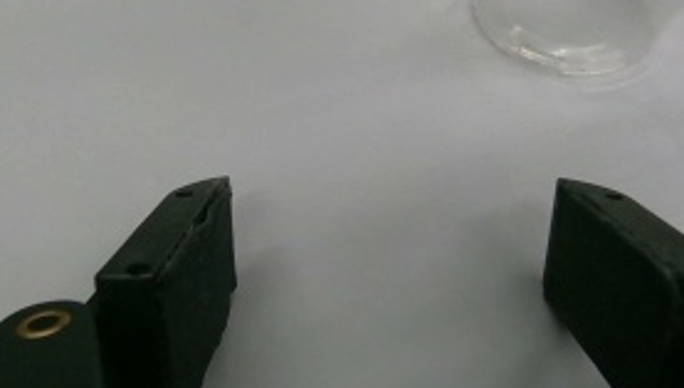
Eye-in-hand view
Estimate depth: the point at (171, 322).
[A] 6.7 centimeters
[B] 3.6 centimeters
Answer: [A]
By what amount is the point at (346, 16) deeper than the point at (606, 374)?
[A] 7.3 centimeters
[B] 15.9 centimeters
Answer: [A]
distance camera the point at (460, 364)
[A] 6.9 centimeters
[B] 10.3 centimeters
Answer: [B]
